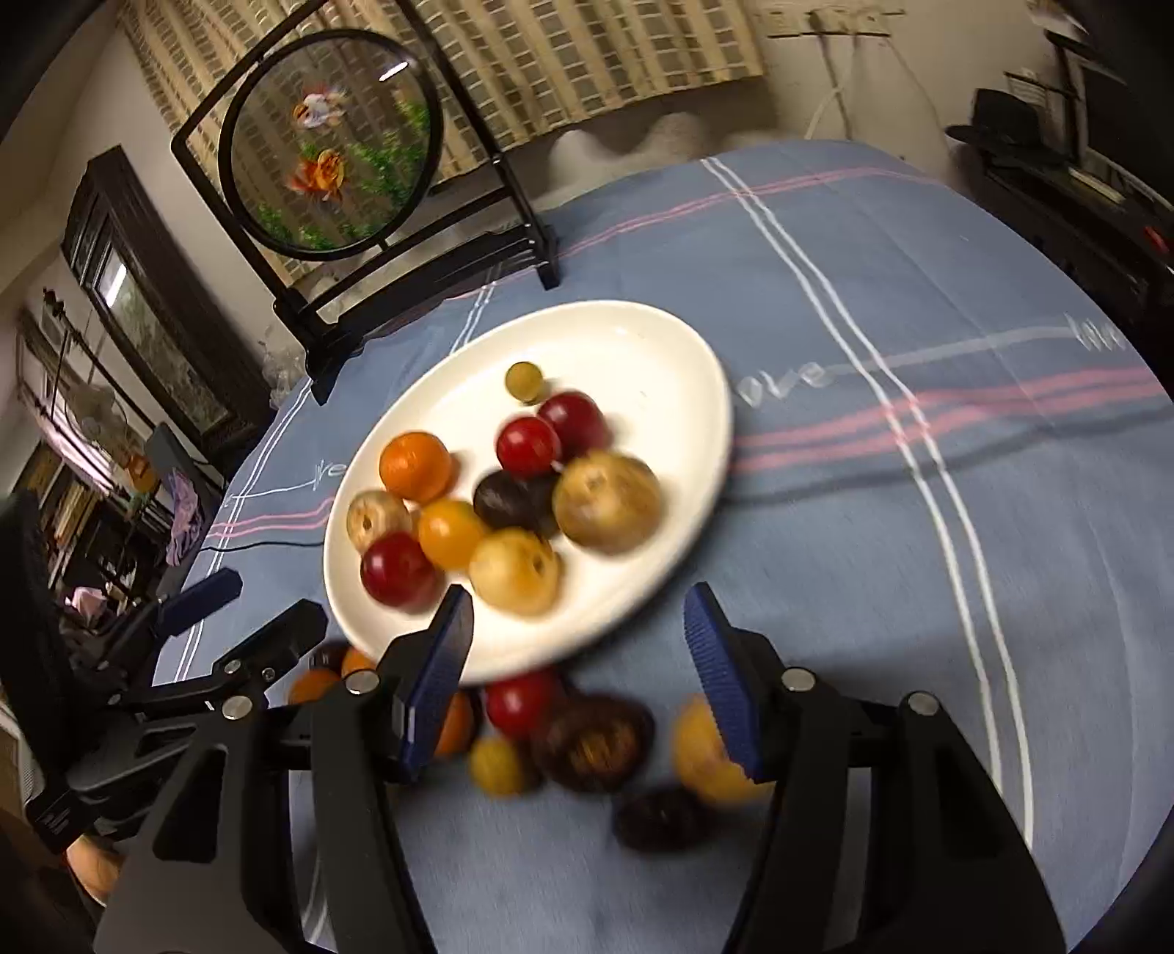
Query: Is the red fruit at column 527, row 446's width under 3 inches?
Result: Yes.
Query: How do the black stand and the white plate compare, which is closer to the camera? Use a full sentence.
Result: In this photo, of the black stand and the white plate, the one closer to the camera is the white plate.
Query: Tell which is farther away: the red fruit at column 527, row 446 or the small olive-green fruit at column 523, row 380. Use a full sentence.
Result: Of the red fruit at column 527, row 446 and the small olive-green fruit at column 523, row 380, the one farther from the camera is the small olive-green fruit.
